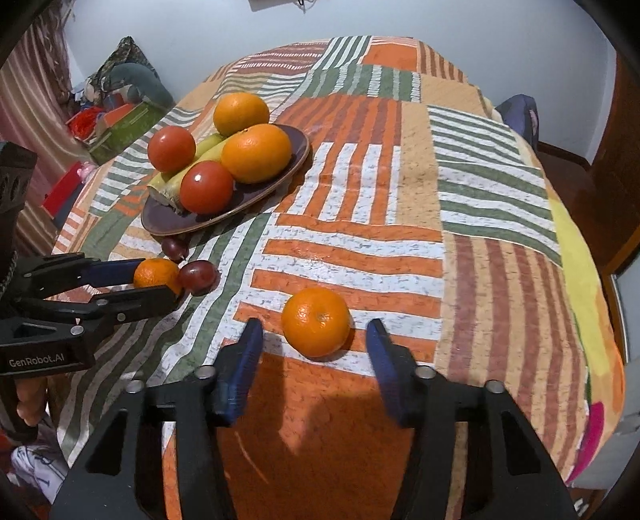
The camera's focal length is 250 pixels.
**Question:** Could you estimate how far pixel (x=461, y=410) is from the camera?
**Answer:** roughly 6.0 centimetres

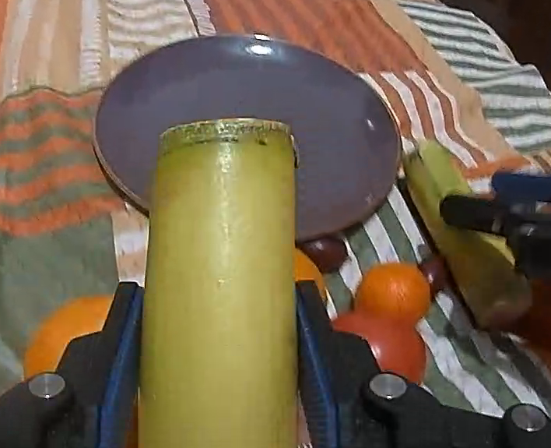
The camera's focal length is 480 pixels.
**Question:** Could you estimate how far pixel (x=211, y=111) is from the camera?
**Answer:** roughly 30.4 centimetres

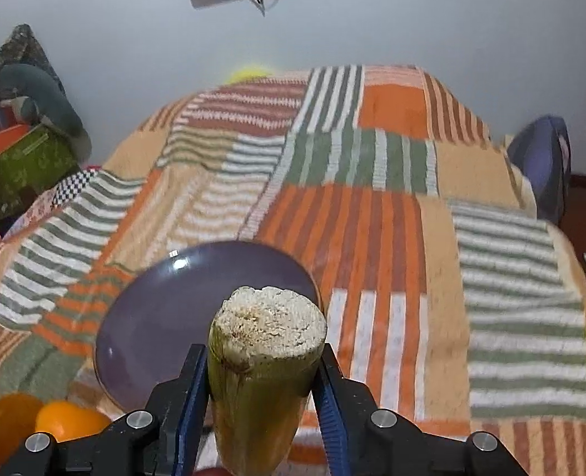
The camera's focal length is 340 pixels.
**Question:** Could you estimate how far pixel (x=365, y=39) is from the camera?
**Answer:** roughly 113.1 centimetres

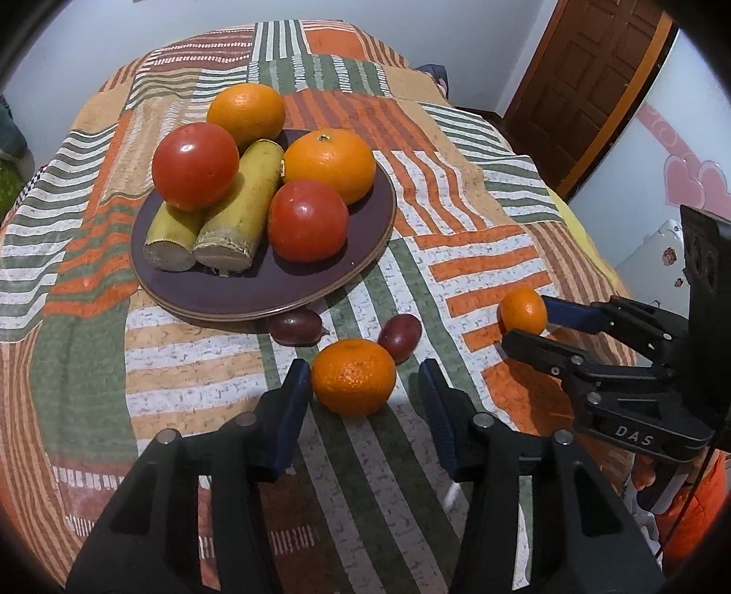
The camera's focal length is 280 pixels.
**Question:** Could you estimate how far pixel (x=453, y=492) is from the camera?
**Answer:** roughly 9.8 centimetres

